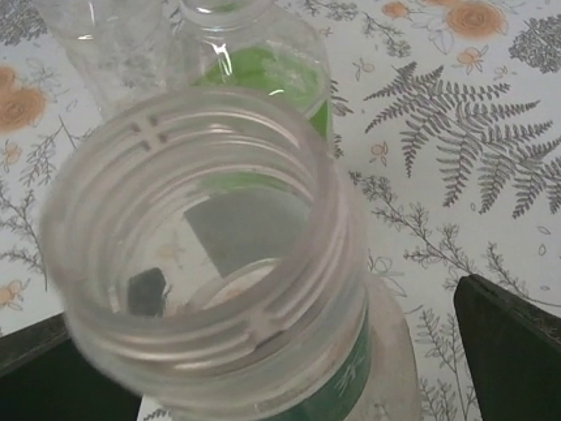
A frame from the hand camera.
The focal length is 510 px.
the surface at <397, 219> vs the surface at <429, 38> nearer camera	the surface at <397, 219>
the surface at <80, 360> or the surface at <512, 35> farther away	the surface at <512, 35>
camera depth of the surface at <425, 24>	371 millimetres
